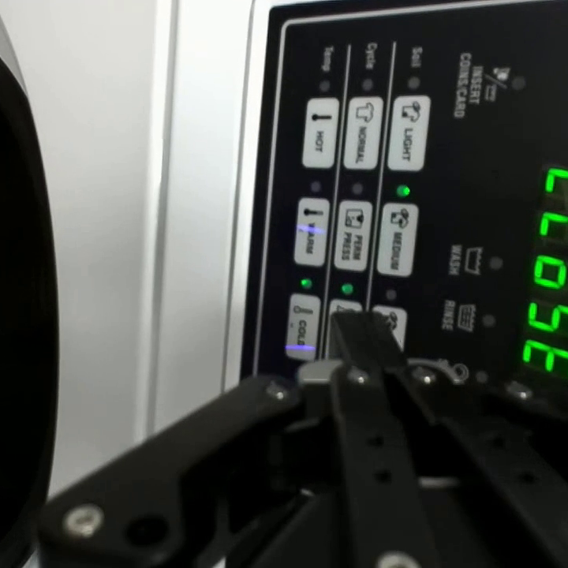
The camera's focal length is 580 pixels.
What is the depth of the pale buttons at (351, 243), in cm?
21.0
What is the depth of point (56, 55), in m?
0.30
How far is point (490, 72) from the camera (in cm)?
18.6
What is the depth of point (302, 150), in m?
0.22
